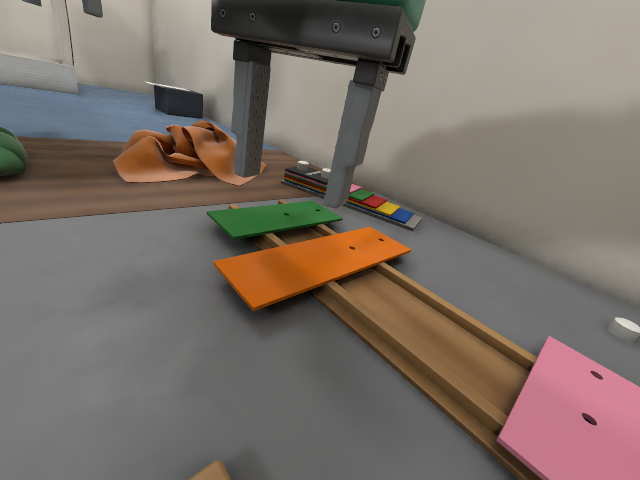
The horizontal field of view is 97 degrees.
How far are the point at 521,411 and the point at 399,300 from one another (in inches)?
3.79

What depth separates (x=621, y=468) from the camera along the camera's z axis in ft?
0.39

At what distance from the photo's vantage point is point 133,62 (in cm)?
125.0

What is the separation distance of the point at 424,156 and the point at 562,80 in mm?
175

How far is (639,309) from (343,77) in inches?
21.14

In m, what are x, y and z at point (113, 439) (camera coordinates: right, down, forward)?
(-0.078, 0.075, 0.107)

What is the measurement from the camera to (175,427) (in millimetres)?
114

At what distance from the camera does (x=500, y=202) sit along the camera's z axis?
382 mm

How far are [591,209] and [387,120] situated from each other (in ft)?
1.00

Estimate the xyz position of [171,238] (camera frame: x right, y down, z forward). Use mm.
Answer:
(-127, -1, 241)

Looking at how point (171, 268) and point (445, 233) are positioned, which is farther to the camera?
point (445, 233)

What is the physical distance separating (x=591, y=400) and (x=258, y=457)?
17.4 cm

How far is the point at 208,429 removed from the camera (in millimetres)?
116

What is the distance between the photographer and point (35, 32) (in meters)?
1.03

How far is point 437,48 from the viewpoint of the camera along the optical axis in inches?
16.05

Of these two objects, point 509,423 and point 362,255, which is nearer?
point 509,423

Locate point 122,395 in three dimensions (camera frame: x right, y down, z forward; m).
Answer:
(-0.085, 0.067, 0.121)

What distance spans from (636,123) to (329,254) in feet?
1.11

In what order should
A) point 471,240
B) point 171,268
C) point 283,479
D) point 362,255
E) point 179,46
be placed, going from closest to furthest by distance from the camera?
point 283,479 → point 171,268 → point 362,255 → point 471,240 → point 179,46

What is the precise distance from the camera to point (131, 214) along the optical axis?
0.867 ft

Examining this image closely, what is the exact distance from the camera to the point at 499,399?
15.3 centimetres

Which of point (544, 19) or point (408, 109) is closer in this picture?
point (544, 19)

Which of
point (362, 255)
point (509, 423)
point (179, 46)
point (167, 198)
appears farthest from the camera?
point (179, 46)
